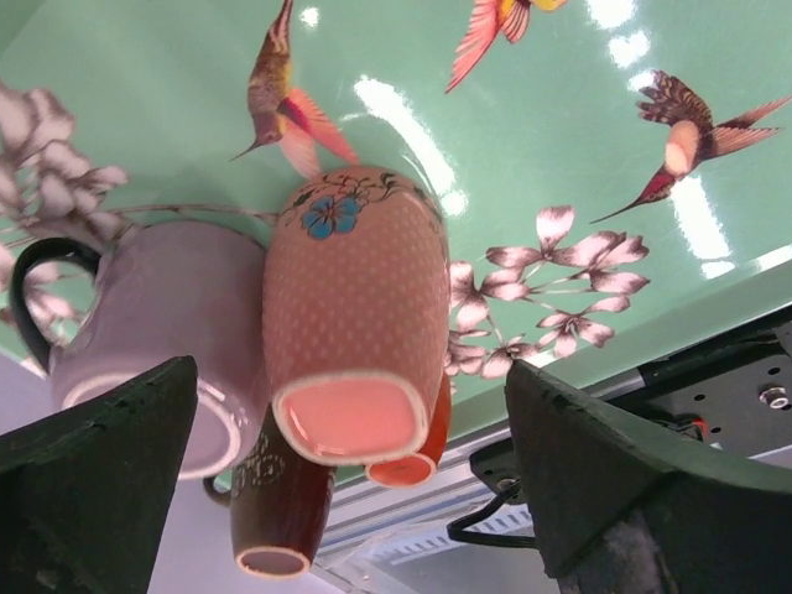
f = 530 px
Query: Looking at this photo's reflection in a mirror, which side of the picture is the dark brown mug near (277, 498) on, left or right?
a) right
b) left
Result: a) right
Query: Which side edge of the image, right or left, would the dark brown mug near (277, 498) reach if pushed sideways along the longest route out?
a) left
b) right
Result: b) right
